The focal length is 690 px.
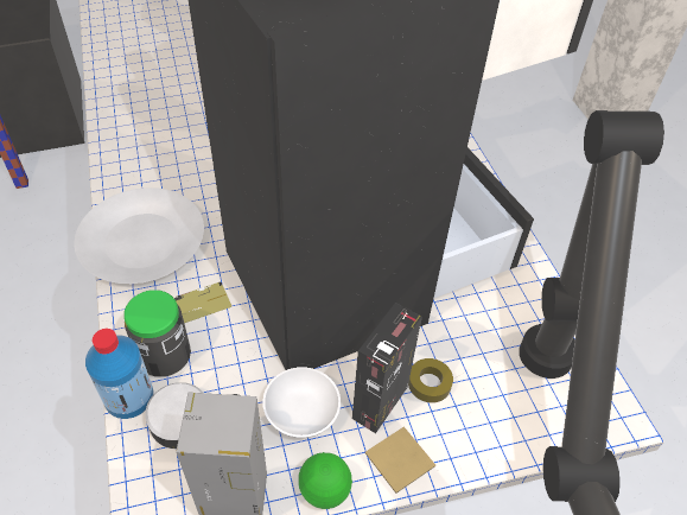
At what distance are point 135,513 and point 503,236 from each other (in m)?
0.629

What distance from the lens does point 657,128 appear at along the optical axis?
0.744 meters

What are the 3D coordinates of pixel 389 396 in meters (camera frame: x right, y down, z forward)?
(0.059, 0.180, 0.893)

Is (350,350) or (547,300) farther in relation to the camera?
(350,350)

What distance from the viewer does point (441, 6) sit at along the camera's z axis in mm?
619

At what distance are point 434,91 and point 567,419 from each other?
14.94 inches

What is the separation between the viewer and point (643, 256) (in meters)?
2.072

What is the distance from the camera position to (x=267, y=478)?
0.879 metres

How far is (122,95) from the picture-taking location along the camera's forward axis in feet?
4.550

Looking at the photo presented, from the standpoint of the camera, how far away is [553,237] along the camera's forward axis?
2110mm

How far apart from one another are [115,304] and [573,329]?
667 mm

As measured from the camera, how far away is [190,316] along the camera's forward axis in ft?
3.401

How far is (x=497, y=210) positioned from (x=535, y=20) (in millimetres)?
374

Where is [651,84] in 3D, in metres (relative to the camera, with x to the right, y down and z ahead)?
(0.995, -0.559, 2.311)

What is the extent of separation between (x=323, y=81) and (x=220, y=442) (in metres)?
0.370

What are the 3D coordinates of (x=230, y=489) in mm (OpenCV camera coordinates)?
(-125, 256, 750)

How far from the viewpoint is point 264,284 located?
0.920 meters

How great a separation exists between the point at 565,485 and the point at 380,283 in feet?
1.052

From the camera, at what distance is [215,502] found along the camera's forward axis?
78.3 cm

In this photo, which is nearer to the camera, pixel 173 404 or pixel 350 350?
pixel 173 404
